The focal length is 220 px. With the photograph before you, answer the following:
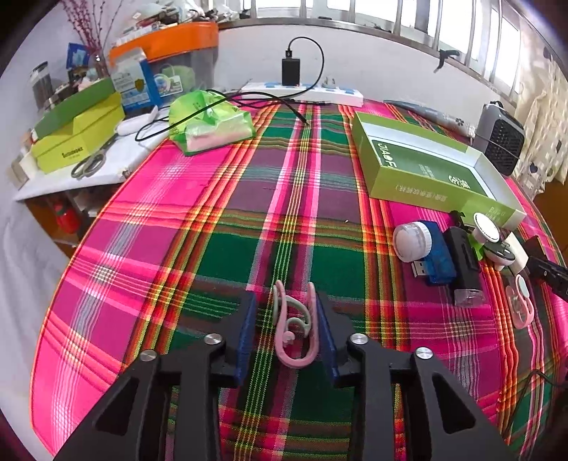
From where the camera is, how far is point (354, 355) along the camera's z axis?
0.070 m

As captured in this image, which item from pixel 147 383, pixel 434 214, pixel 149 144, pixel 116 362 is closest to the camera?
pixel 147 383

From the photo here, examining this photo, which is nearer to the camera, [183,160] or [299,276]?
[299,276]

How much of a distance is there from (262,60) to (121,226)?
0.604 meters

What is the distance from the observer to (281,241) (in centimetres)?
15.5

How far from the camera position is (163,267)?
140mm

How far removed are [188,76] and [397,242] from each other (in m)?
0.562

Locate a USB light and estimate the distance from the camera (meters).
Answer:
[412,241], 0.128 meters

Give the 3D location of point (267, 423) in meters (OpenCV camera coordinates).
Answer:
(-0.008, 0.093, 0.083)

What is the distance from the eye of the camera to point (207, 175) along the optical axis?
0.206m

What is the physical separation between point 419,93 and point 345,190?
2.057ft

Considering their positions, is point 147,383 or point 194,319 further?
point 194,319

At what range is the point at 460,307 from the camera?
4.65 inches

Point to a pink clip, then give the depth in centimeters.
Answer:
(282, 340), 10.9 centimeters

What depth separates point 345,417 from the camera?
0.275 ft

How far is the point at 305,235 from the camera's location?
158 mm

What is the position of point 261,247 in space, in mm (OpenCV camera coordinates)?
(-15, 4, 152)

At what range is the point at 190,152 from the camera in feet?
0.742

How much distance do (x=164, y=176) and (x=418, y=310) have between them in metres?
0.264
